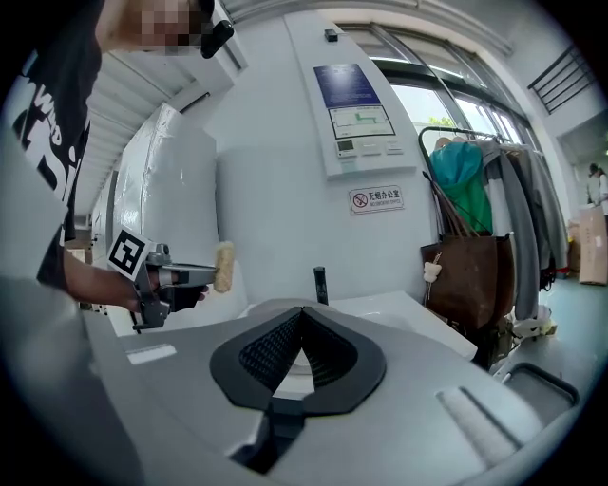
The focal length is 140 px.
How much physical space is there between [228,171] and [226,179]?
0.052 m

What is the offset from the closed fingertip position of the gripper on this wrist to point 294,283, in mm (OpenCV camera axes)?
(-36, 145, 536)

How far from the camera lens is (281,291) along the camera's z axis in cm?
65.2

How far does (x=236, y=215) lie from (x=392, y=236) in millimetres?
756

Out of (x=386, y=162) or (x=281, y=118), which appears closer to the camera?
(x=386, y=162)

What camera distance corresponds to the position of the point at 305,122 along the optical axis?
640mm

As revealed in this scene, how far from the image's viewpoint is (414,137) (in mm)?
504

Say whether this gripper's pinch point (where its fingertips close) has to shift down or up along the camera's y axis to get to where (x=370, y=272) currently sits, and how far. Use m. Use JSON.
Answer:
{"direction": "down", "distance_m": 0.089}

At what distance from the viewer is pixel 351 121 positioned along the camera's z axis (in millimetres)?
559

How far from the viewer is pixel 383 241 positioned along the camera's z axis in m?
0.578

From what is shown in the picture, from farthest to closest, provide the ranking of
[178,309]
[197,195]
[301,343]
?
[197,195]
[178,309]
[301,343]

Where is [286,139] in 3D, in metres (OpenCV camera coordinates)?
(-0.094, -0.529, 0.656)

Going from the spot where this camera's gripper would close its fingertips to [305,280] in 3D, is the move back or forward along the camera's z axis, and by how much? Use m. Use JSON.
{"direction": "forward", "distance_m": 0.529}

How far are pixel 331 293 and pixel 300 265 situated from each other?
0.188m

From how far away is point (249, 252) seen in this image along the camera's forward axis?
2.229 ft

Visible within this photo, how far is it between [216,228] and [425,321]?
88.8cm

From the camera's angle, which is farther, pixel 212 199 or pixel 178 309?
pixel 212 199

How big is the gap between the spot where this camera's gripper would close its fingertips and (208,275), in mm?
185

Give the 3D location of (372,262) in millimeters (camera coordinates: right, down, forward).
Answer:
(297, 96, 585)

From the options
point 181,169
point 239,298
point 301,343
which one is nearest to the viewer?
point 301,343

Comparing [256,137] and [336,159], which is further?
[256,137]

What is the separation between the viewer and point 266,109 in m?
0.679

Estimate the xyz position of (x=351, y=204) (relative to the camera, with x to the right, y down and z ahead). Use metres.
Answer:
(0.206, -0.158, 0.607)

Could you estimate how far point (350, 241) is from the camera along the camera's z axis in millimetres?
606

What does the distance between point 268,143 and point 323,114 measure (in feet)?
1.067

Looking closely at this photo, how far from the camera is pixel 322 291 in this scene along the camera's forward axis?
1.695 feet

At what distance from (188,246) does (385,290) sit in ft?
2.725
